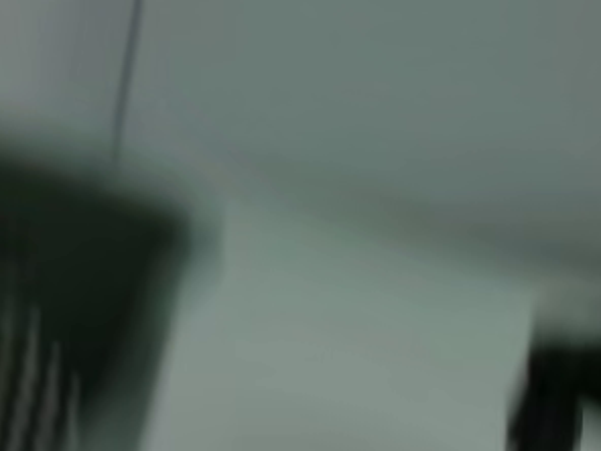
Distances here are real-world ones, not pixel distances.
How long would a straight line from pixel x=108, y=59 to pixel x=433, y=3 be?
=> Just about 228mm.
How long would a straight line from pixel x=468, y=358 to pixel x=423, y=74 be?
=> Just about 216mm.
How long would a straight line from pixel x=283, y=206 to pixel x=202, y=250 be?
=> Just about 553mm.
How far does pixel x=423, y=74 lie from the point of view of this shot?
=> 856mm or so.
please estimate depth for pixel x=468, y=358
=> I'd say 744mm.
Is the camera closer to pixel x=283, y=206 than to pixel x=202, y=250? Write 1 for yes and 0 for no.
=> 0
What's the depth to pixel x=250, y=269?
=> It's about 802mm away.
